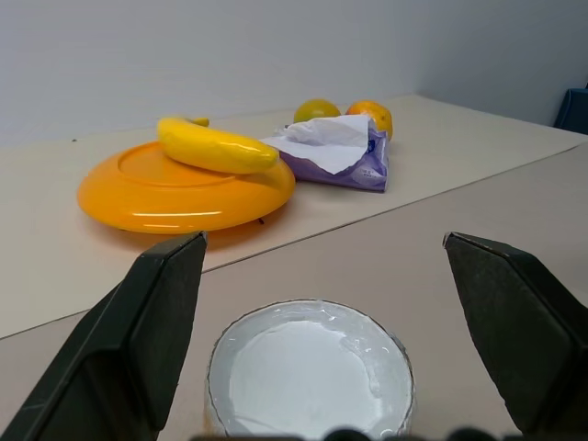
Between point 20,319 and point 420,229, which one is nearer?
point 20,319

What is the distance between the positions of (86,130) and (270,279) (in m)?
0.428

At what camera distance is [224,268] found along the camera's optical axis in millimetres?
256

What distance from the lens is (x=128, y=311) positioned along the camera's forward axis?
0.062 metres

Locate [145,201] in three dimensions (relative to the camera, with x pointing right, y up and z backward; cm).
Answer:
(-10.8, 1.4, -26.4)

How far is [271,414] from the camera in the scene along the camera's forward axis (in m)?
0.088

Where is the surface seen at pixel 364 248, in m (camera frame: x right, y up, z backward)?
(0.055, -0.021, -0.284)

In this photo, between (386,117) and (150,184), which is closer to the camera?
(150,184)

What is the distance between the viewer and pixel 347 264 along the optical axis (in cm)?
26.5

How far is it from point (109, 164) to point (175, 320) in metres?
0.272

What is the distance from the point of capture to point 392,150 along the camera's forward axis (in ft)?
1.636

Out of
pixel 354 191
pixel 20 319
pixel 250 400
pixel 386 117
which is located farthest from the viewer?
pixel 386 117

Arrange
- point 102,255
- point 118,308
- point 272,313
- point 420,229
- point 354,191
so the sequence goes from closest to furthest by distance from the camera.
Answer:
point 118,308
point 272,313
point 102,255
point 420,229
point 354,191

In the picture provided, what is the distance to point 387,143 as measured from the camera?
387 mm

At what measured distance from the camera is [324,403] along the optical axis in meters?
0.091

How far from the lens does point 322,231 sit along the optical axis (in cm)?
30.5

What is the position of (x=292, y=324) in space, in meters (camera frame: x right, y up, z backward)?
(0.000, -0.031, -0.110)

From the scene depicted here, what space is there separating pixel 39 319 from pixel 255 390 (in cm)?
18.0

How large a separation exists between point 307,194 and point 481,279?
29.1 centimetres

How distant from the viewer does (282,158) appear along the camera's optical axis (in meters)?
0.371

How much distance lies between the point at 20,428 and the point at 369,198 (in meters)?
0.336

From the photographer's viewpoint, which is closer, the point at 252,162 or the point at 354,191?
the point at 252,162

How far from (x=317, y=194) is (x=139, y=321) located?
0.315m
